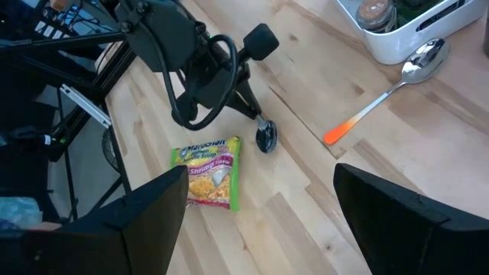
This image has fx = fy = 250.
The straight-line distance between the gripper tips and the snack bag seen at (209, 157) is 0.28 meters.
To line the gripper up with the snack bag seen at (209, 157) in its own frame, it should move 0.06 meters left and 0.11 meters down.
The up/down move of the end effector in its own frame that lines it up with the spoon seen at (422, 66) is 0.03 meters up.
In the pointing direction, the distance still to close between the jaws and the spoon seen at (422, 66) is 0.19 meters.
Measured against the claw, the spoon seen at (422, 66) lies right.
